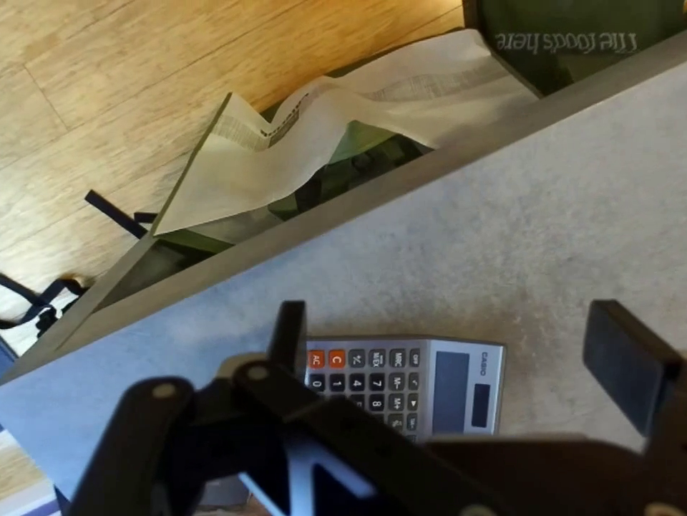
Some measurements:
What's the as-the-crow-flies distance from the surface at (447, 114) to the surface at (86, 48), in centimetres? About 71.9 centimetres apart.
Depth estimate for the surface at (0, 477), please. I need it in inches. Depth: 52.7 inches.
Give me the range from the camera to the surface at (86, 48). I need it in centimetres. Close to 100.1 centimetres.
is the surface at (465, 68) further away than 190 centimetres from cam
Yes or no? No.
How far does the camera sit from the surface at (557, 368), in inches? Roughly 15.3 inches.
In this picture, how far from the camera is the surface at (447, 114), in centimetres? The camera is 71.3 centimetres from the surface at (447, 114).
